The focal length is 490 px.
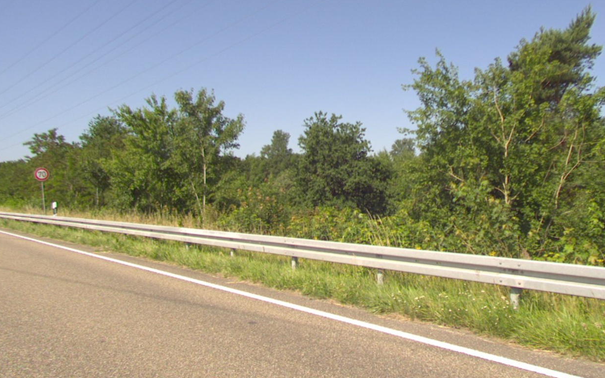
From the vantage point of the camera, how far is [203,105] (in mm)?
23277

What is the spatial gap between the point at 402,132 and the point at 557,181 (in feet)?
13.2

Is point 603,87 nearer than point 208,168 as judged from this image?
Yes

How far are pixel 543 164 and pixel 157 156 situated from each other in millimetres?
18129

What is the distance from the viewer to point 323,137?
38010 millimetres

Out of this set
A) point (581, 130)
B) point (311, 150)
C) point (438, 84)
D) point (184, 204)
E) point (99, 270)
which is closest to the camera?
point (99, 270)

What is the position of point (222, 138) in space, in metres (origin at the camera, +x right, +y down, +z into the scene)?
(-3.52, -2.20, 22.28)

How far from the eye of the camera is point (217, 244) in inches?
400

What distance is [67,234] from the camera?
17.8 meters

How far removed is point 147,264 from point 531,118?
10.1m

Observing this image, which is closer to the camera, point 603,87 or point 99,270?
point 99,270

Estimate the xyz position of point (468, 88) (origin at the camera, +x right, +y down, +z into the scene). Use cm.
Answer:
(467, -272, 1348)

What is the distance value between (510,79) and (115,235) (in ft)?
40.5

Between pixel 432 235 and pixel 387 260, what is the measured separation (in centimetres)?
364

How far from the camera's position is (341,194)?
38.1m

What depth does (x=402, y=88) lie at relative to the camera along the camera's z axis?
13533 millimetres

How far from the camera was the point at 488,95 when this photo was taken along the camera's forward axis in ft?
45.7

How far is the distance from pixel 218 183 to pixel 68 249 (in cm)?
884

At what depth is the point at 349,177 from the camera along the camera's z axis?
117 feet

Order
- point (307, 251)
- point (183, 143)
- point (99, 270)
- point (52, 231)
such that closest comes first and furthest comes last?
point (307, 251)
point (99, 270)
point (52, 231)
point (183, 143)

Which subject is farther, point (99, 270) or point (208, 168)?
point (208, 168)

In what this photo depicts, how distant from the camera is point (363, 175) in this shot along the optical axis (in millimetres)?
34802

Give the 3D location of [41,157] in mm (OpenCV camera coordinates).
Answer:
(-27544, -3258, 54055)
